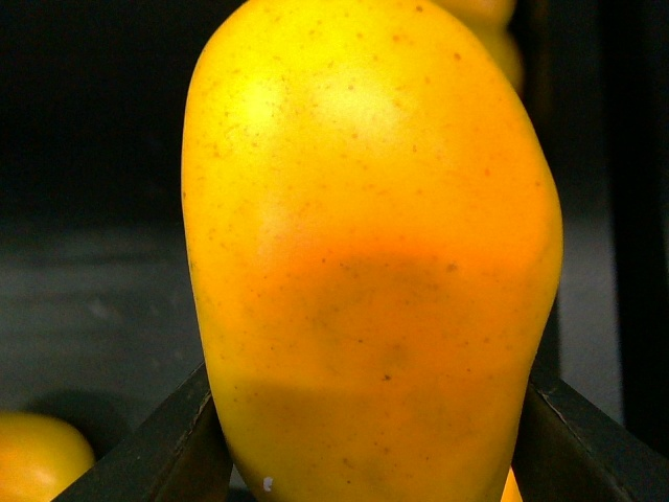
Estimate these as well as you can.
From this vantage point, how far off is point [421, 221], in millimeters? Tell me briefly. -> Maybe 58mm.
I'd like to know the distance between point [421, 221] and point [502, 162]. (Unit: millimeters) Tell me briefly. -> Roughly 15mm.
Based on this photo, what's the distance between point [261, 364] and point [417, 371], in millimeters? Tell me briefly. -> Close to 23mm.
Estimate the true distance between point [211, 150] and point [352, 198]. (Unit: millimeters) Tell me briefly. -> Close to 22mm.
